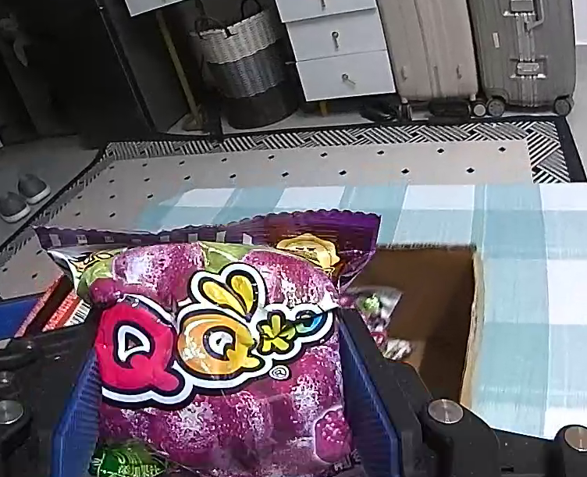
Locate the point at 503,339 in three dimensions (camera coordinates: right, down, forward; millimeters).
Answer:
(172, 83, 359)

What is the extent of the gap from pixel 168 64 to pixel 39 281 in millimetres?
1206

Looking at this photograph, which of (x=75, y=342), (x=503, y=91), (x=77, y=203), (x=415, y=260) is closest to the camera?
(x=75, y=342)

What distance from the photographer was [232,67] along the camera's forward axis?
74.05 inches

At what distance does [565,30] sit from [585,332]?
143.2 centimetres

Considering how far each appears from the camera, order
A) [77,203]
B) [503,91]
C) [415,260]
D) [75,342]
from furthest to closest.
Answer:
[77,203]
[503,91]
[415,260]
[75,342]

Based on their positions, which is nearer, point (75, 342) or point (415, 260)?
point (75, 342)

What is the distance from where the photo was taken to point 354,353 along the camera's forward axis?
0.10 metres

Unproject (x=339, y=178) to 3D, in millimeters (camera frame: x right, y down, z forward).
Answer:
(160, -202, 1626)

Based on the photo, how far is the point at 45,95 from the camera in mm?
2366

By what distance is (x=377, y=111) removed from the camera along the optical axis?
1.88 meters

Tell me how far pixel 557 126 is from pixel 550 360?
1.48 meters

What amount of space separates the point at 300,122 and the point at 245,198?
148.6 centimetres

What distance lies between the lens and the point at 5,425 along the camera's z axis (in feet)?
0.21

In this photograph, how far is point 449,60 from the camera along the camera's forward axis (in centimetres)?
156.4

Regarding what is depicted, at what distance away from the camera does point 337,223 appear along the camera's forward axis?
14.1 cm

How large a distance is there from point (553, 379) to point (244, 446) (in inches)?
12.21

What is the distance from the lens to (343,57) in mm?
1719

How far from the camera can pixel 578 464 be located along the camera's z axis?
2.50 inches

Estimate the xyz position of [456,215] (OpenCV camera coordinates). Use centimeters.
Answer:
(17.7, -2.3, 49.9)

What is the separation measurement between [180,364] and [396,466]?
0.168 feet

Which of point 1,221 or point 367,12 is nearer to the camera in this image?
point 367,12

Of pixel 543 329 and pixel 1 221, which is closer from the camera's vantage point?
pixel 543 329
